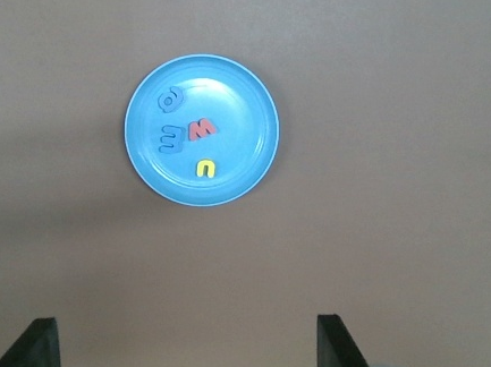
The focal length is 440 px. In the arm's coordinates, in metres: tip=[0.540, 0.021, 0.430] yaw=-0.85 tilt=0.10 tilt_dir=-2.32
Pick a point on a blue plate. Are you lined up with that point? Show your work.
Blue plate: pixel (201, 120)
Going straight down, the gripper lands at: (202, 137)
Gap right in the image ≈ -0.001 m
Gap up in the image ≈ 0.023 m
Image right, in the arm's axes = (cos(yaw), sin(yaw)) = (cos(-0.85), sin(-0.85)) = (0.660, -0.751)
Image up, in the arm's axes = (-sin(yaw), cos(yaw)) = (0.751, 0.660)
Move = gap right × image right + gap up × image up = -0.001 × (0.660, -0.751) + 0.023 × (0.751, 0.660) = (0.017, 0.016) m
New position = tip + move = (0.540, 0.021) + (0.017, 0.016) = (0.557, 0.037) m
Distance to move = √(0.017² + 0.016²) = 0.023 m
Lined up (within 0.02 m)? 0.023 ≥ 0.02, so no
